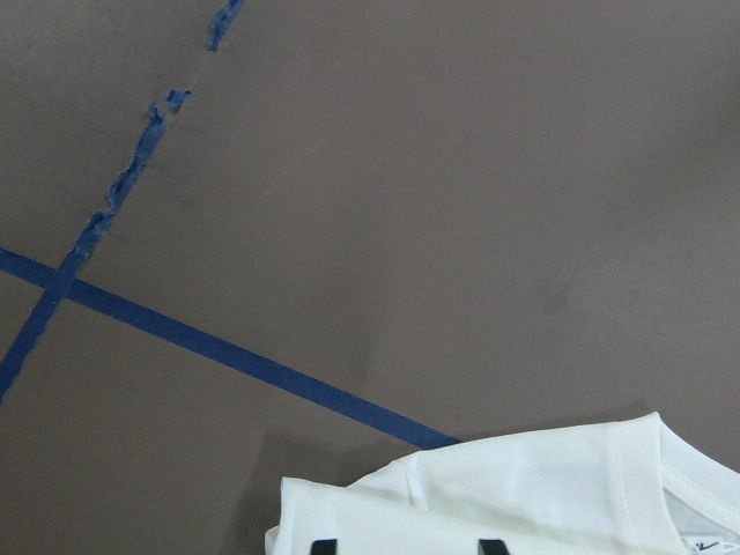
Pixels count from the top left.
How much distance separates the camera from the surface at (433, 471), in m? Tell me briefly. Looks like 0.239 meters.
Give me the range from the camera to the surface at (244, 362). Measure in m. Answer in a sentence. It's 0.246 meters away.
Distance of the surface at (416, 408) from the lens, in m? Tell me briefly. 0.249 meters, roughly.
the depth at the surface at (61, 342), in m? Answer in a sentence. The surface at (61, 342) sits about 0.239 meters away.
